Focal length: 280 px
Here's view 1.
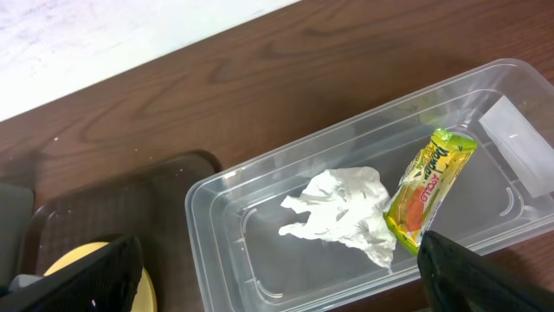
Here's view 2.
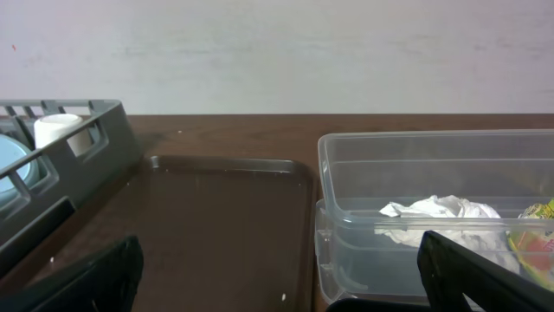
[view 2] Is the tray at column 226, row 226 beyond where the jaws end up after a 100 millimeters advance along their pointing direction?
Yes

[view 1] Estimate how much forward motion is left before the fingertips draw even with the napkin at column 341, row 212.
168 millimeters along the approach axis.

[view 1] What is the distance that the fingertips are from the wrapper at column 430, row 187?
246 millimeters from the fingertips.

